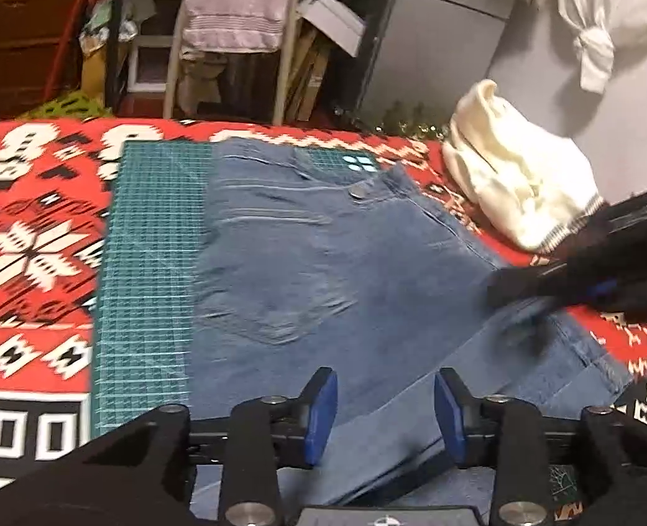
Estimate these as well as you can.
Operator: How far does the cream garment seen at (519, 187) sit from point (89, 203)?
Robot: ~43.7 cm
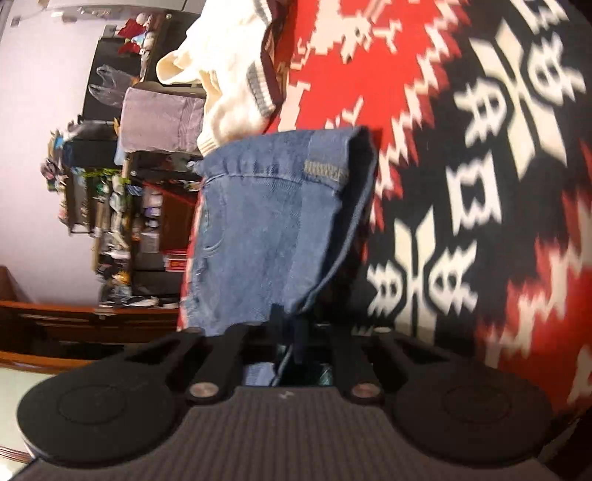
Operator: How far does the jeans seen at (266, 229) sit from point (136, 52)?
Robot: ~180.7 cm
